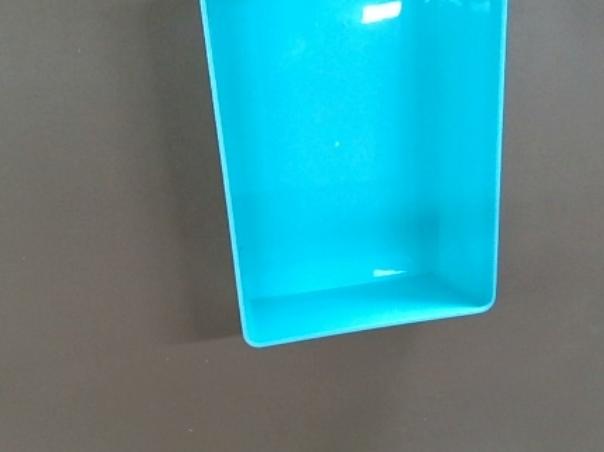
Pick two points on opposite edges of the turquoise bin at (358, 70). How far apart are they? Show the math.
True size ≈ 25.5 cm
Edges: (221, 154), (499, 154)
Size in the image = 499 - 221 = 278 px
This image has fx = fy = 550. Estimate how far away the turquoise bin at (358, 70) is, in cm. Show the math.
Depth = focal length * true size / size in the image = 550 * 25.5 / 278 = 50.4 cm
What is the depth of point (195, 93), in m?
0.514
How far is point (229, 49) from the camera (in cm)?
50.6
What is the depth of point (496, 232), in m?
0.487
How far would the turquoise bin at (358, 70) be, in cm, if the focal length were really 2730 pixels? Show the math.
Depth = focal length * true size / size in the image = 2730 * 25.5 / 278 = 250.4 cm
